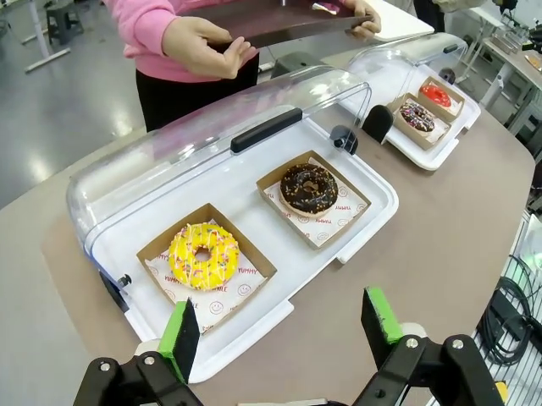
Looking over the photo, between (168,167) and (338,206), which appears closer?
(168,167)

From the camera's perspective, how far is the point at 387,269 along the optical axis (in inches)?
18.01

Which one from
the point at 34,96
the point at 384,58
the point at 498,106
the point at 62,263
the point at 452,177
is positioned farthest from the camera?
the point at 498,106

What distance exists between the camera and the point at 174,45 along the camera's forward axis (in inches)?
13.98

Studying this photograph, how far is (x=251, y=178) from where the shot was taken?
510 millimetres

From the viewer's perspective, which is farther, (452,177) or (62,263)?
(452,177)

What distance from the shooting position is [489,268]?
1.580 ft

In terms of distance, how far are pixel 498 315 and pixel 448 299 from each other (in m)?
0.311

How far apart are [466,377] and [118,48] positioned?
9.975 ft

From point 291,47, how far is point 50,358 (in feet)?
8.876

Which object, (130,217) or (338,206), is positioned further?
(338,206)

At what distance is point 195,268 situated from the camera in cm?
38.1

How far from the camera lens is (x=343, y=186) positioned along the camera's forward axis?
503 millimetres

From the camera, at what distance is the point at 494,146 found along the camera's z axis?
0.697m

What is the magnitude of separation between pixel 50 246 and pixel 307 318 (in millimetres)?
418

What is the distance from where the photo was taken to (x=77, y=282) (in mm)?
383

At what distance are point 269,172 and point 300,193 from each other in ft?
0.266

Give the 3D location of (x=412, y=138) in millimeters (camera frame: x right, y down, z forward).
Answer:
(311, -152, 614)

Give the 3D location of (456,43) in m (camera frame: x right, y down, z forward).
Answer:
(0.481, -0.424, 0.607)

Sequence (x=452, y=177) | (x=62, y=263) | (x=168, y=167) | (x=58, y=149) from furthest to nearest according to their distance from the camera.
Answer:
(x=58, y=149)
(x=452, y=177)
(x=62, y=263)
(x=168, y=167)

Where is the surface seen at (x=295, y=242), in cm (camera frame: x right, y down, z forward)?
(3.6, 5.2, 45.5)

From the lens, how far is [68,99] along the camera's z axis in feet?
6.189

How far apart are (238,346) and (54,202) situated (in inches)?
59.49
